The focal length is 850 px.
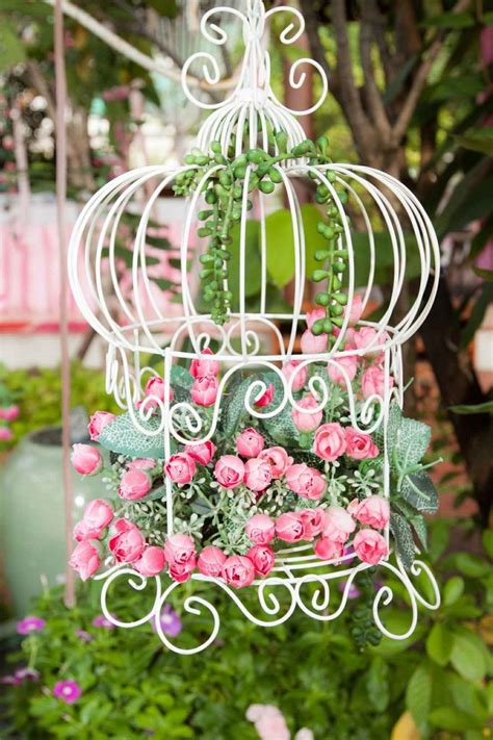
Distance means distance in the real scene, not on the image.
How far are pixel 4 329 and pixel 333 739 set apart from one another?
10.0 ft

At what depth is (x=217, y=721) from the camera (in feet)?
4.01

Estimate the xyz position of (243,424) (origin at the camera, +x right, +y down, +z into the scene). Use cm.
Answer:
(0, 5, 73)

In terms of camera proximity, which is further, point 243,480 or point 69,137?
point 69,137

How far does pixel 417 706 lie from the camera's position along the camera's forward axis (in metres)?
1.10

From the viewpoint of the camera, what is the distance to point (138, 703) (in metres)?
1.24

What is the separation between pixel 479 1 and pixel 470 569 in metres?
0.93

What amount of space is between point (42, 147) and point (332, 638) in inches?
139

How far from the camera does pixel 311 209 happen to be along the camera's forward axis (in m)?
1.10

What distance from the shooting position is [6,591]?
228 cm

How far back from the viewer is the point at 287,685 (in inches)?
50.4

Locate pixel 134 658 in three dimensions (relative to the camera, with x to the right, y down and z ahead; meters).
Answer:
(-0.17, 0.44, 1.30)

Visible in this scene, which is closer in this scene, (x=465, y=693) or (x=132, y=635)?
(x=465, y=693)

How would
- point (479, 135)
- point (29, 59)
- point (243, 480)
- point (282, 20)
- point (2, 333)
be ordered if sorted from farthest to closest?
1. point (2, 333)
2. point (29, 59)
3. point (282, 20)
4. point (479, 135)
5. point (243, 480)

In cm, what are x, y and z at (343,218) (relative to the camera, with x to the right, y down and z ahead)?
(7, -12, 65)

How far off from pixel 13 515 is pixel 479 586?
3.47 feet

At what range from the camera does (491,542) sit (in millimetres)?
1197

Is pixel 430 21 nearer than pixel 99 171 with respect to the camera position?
Yes

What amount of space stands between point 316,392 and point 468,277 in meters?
4.28

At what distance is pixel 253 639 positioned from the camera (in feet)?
4.24

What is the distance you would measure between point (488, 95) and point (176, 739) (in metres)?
1.23

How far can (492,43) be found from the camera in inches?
90.3

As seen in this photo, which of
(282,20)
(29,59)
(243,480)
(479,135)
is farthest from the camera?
(29,59)
